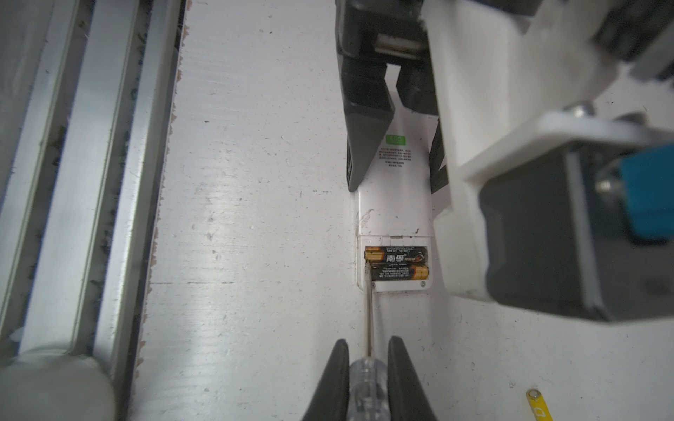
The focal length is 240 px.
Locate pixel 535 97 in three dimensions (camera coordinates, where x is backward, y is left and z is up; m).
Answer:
(-0.063, -0.047, 0.031)

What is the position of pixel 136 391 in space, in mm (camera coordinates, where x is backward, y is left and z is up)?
(-126, 120, -87)

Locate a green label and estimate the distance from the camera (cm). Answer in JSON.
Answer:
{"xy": [396, 139], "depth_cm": 16.6}

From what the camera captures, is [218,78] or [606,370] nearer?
[218,78]

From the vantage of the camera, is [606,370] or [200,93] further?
[606,370]

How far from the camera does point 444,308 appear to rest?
17.8 centimetres

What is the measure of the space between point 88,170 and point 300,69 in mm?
150

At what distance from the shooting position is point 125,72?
15.6 centimetres

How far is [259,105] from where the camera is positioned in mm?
173

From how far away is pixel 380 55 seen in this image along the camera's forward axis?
0.093m

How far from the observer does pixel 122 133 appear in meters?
0.150

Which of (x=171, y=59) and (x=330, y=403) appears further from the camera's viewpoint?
(x=171, y=59)

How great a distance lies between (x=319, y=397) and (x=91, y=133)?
0.197 m

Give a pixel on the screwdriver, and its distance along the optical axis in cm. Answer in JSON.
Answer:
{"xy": [367, 386], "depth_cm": 7.6}

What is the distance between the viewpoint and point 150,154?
0.492ft

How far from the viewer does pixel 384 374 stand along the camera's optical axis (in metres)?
0.080

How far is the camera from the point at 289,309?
5.97 inches

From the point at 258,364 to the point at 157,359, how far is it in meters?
0.054
